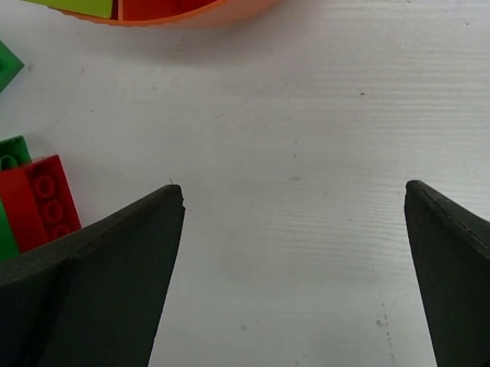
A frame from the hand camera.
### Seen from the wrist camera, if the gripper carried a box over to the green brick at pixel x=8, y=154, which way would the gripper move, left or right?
left

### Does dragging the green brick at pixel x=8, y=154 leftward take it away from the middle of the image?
yes

